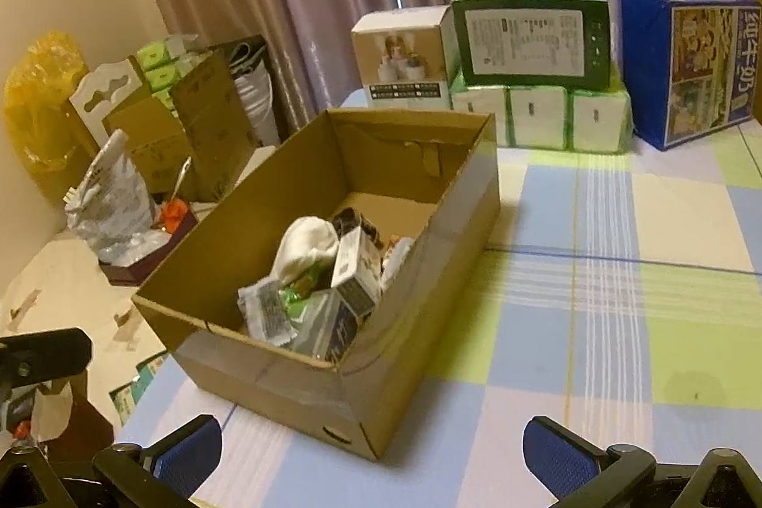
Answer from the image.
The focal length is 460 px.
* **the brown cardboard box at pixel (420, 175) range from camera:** 21 inches.
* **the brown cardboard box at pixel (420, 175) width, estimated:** 10 inches.
